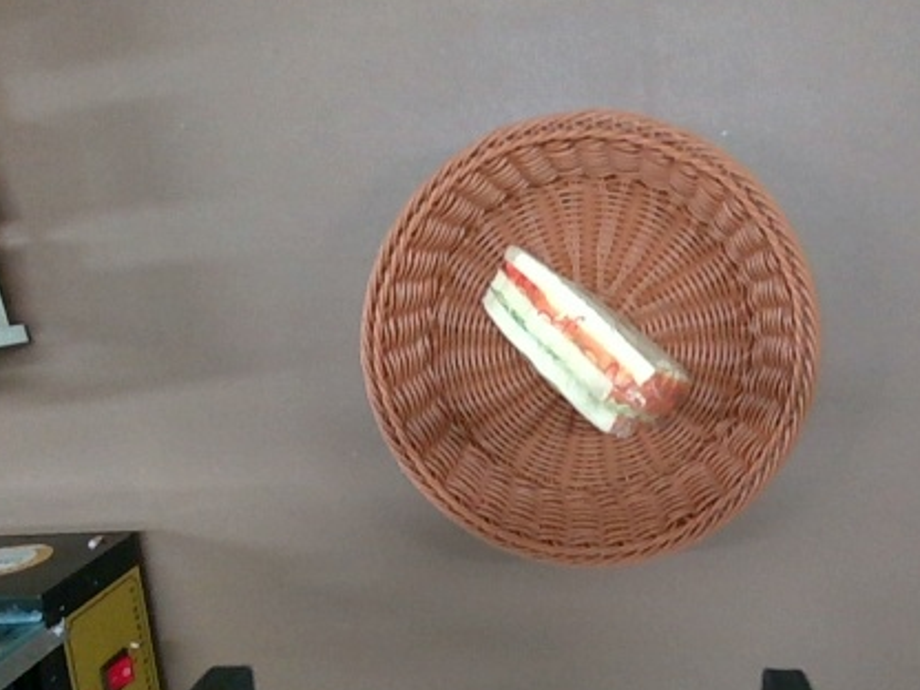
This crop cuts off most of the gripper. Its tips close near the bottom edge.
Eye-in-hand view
- Is the sandwich at 587,339 less than 10 centimetres from where the fingers end? True or false?
- false
